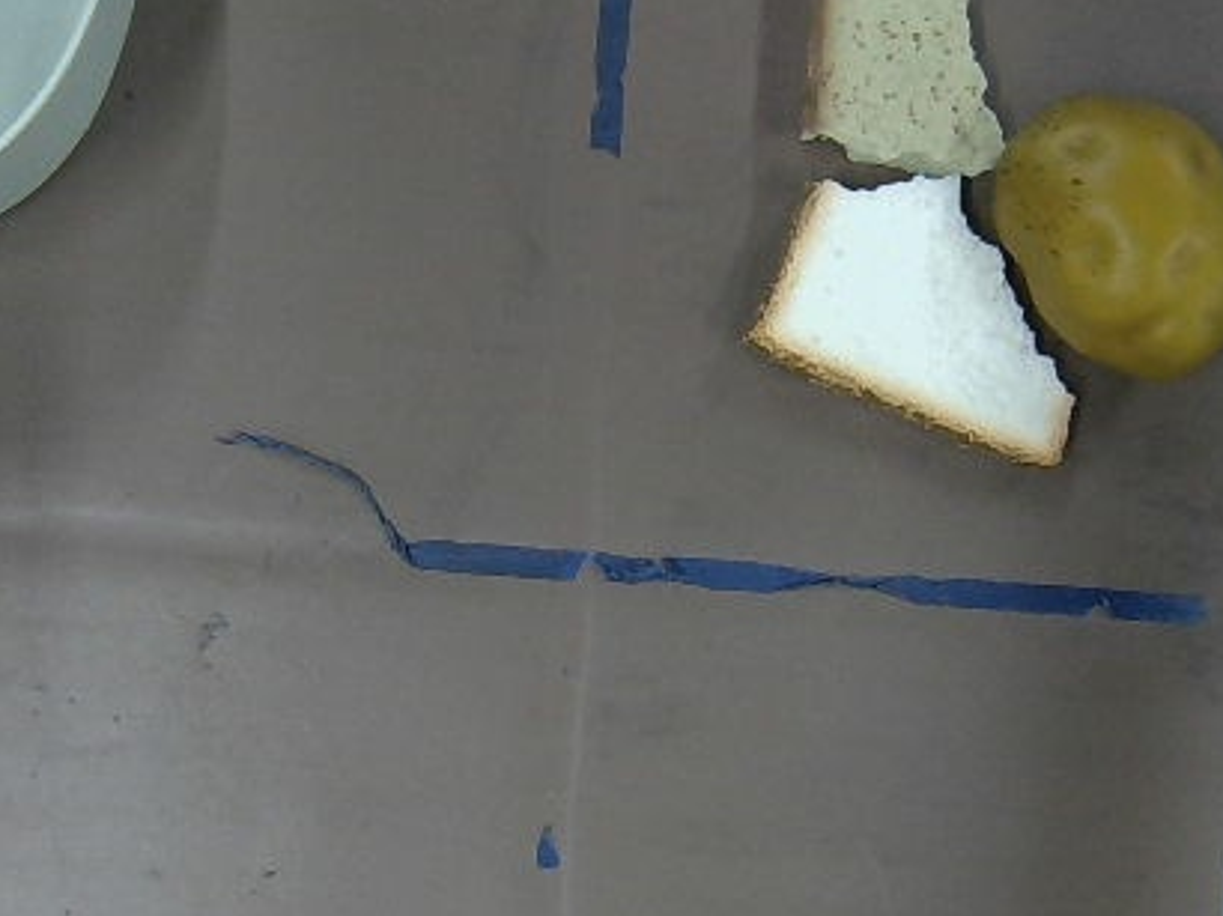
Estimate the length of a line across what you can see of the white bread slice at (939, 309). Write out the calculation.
Real size: about 6.0 cm
Endpoints: (901, 406), (971, 232)
Size in pixels = sqrt((971 - 901)^2 + (406 - 232)^2) = 188 px
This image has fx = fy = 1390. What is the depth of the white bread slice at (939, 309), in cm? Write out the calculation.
Depth = focal length * real size / size in pixels = 1390 * 6.0 / 188 = 44.4 cm
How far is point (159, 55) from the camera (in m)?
0.444
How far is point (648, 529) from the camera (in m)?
0.459
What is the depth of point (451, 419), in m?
0.454
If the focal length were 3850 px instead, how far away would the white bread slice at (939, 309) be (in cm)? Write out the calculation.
Depth = focal length * real size / size in pixels = 3850 * 6.0 / 188 = 122.9 cm
